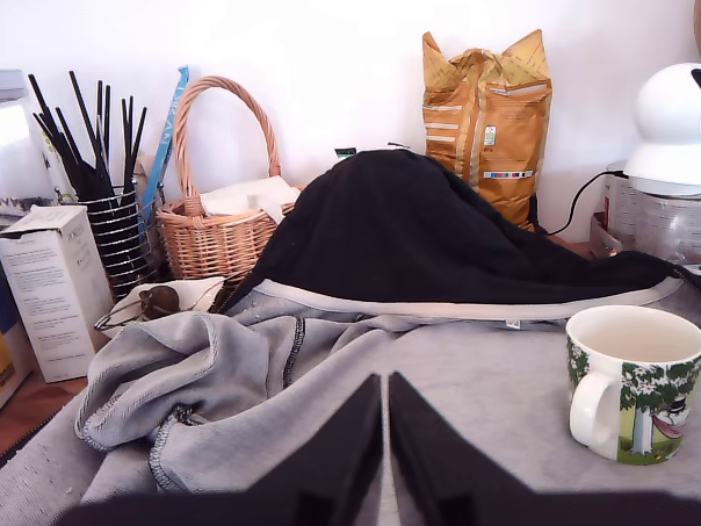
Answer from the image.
camera proximity point (421, 288) vs point (423, 475):
Point (423, 475).
camera proximity point (407, 256) vs point (134, 340):
Point (134, 340).
camera proximity point (692, 144) vs point (532, 94):
Point (692, 144).
point (416, 214) depth estimate:
55.1cm.
